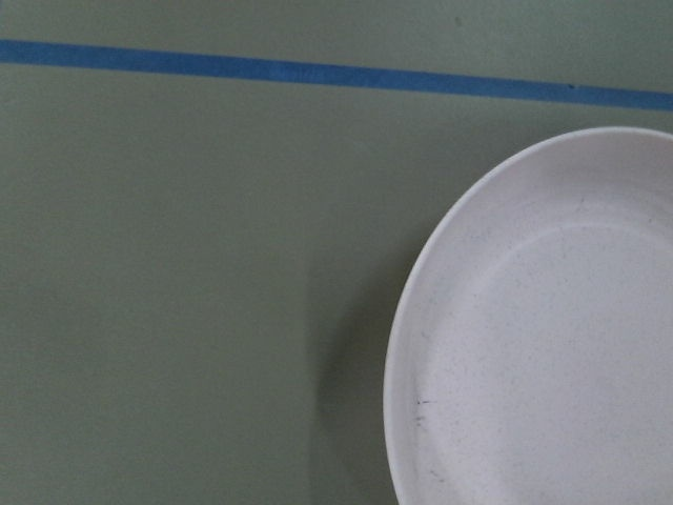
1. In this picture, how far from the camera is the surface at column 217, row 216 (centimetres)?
20.2 cm.
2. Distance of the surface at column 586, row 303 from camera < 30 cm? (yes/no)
Yes.
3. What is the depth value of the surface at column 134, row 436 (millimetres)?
190 mm.
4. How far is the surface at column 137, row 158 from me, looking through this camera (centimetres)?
19.8 cm.
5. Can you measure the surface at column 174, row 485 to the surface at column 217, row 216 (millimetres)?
108 mm.
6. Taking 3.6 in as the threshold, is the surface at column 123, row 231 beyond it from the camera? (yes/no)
Yes.
